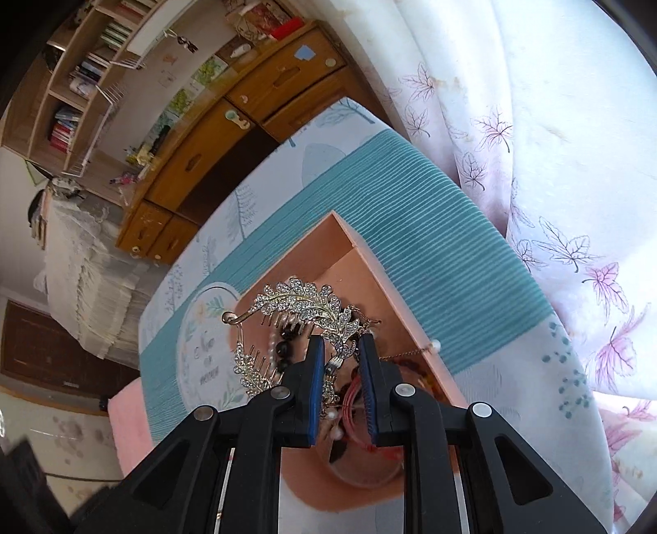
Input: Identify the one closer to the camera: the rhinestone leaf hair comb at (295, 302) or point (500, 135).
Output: rhinestone leaf hair comb at (295, 302)
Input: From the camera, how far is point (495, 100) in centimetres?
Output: 24.4
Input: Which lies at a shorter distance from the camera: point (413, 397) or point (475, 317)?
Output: point (413, 397)
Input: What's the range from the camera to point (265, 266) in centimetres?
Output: 27.6
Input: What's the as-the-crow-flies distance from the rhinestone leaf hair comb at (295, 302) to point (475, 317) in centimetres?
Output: 12.0
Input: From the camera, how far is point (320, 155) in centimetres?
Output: 28.0
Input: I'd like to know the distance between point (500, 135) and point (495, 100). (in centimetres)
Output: 7.7
